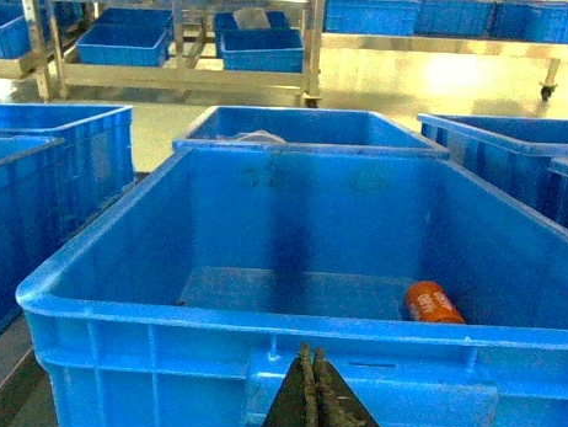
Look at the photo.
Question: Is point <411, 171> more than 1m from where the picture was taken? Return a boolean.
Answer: false

